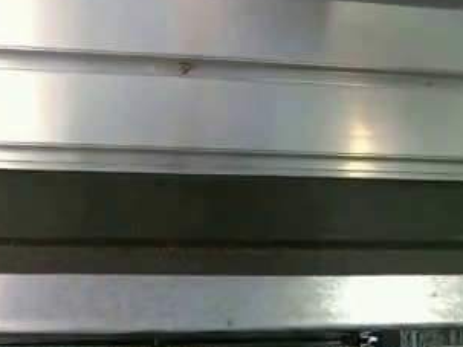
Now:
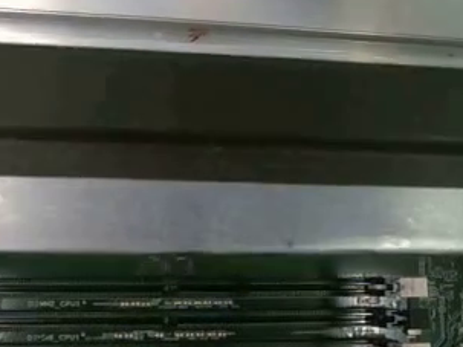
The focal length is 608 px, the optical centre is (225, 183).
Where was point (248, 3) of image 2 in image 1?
[235, 39]
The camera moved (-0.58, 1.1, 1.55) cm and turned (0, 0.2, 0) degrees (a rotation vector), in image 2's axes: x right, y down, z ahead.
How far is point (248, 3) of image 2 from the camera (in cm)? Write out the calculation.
Same point in image 1: (235, 39)
Lens distortion: small
Without the rotation = (235, 39) rotated by (0, -0.2, 0) degrees = (233, 39)
Disparity in y = 39 - 3 = 36 px
Pixels from centre = 39 - 183 = -144 px
Depth = (focal length * move down - pixels from centre * move ahead) / disparity = (608 * 1.1 - (-144) * 1.55) / 36 = (668.8 - (-223.2)) / 36 = 892 / 36 = 24.8 cm
